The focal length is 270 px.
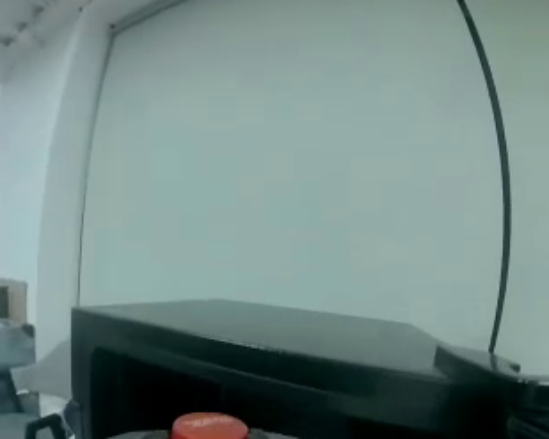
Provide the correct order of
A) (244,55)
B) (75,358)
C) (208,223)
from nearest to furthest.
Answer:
(75,358)
(208,223)
(244,55)

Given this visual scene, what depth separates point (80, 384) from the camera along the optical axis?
0.608 feet

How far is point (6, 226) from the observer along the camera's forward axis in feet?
3.427

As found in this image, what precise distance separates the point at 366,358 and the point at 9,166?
190.5cm

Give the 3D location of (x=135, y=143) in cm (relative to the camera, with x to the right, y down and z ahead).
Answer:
(-58.7, -36.7, 111.3)

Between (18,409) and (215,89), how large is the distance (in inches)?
61.75

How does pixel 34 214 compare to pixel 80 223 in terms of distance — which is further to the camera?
pixel 80 223

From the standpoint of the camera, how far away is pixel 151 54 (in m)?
1.220

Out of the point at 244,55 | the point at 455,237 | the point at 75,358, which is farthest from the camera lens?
the point at 244,55

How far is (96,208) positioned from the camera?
1.105m

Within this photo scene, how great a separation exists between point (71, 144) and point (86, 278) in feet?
2.207

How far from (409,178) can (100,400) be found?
0.908 metres

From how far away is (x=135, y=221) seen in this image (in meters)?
1.026

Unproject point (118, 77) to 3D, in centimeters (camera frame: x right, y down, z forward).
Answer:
(-75.8, -79.6, 125.7)

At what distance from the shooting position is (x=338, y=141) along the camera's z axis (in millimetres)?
895

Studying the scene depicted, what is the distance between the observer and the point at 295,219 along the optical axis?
87.0 cm

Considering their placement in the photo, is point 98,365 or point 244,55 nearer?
point 98,365

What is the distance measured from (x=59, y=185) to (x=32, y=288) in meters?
0.504

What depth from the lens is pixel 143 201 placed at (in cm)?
103.6

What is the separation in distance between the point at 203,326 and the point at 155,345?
0.137 feet

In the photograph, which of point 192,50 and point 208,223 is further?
point 192,50

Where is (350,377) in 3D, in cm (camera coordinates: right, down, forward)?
(4.7, 8.5, 13.5)

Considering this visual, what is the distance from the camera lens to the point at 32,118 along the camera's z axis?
1.146 metres
